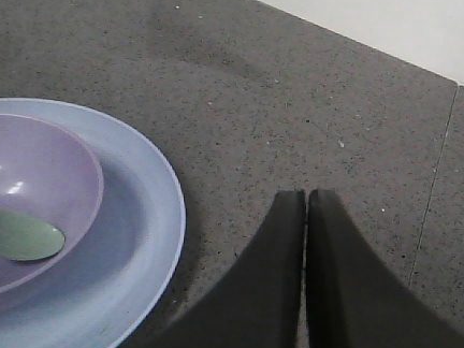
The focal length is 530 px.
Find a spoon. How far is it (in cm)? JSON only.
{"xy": [12, 234], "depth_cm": 33.3}
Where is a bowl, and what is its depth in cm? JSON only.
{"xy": [28, 167], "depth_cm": 37.0}
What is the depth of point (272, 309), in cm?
7.1
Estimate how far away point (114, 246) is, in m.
0.360
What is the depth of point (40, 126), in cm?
37.2
